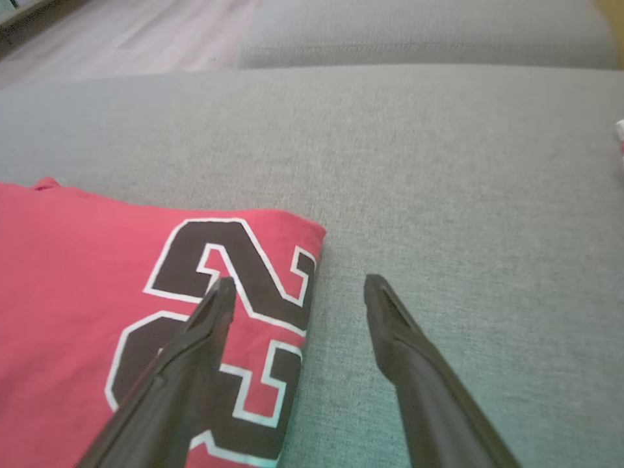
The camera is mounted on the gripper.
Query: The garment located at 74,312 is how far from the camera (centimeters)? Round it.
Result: 12 cm from the camera.
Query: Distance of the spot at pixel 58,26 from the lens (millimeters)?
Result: Close to 1865 mm.
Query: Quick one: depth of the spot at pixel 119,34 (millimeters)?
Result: Roughly 1620 mm from the viewpoint.
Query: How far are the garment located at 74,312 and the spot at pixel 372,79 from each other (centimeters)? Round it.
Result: Somewhere around 29 cm.
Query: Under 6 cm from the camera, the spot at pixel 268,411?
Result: no
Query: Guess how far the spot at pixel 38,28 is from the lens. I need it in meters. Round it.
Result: Its depth is about 1.91 m.
